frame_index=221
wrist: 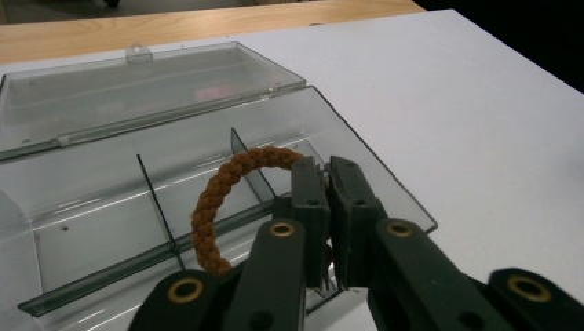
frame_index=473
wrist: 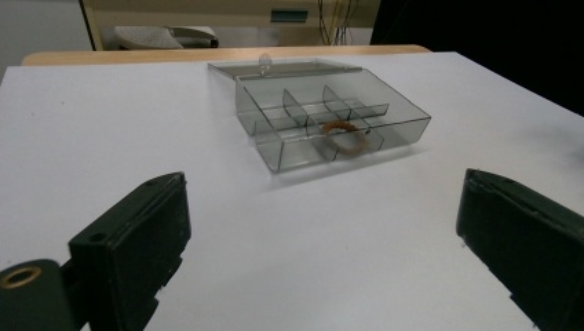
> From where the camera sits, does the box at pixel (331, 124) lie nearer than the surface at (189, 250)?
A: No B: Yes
A
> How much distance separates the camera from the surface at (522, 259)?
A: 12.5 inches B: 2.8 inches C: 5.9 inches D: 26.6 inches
B
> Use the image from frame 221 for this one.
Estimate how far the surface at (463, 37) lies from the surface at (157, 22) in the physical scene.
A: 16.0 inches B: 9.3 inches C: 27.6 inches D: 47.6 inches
A
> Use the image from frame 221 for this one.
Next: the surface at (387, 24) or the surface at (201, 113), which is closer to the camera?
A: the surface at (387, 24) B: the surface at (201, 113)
B
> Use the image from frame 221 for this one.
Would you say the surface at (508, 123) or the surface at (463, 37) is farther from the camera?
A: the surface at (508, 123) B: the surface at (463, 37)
B
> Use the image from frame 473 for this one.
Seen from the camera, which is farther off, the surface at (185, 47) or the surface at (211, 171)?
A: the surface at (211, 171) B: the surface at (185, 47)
B
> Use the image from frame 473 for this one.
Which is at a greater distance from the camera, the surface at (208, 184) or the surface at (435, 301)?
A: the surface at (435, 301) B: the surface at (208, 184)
B
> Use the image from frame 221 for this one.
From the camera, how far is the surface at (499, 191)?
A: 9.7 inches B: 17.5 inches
A
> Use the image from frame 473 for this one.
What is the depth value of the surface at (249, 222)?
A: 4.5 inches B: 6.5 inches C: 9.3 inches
C
